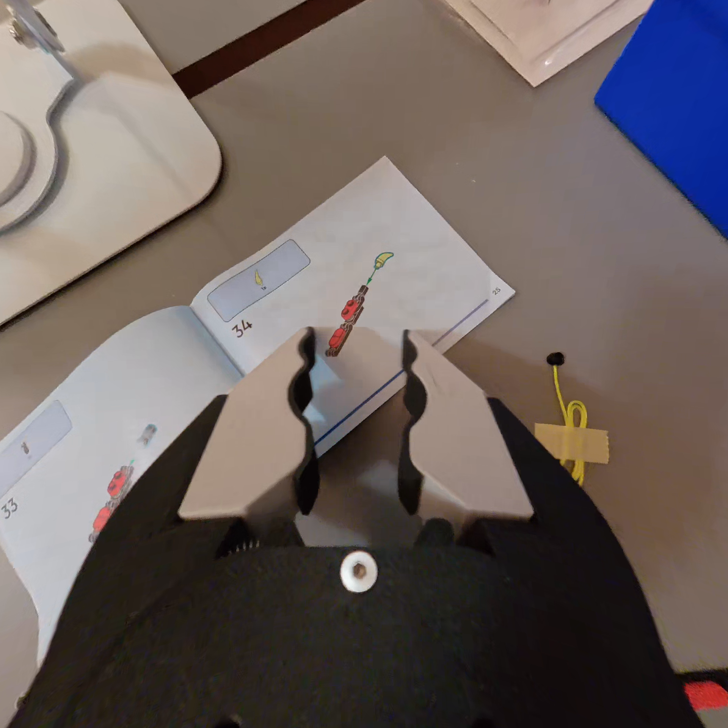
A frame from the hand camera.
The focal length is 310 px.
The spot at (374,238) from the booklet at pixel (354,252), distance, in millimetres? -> 13
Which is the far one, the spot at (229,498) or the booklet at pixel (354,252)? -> booklet at pixel (354,252)
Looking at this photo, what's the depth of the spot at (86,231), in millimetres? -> 163
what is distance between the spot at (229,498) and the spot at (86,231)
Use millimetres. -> 183
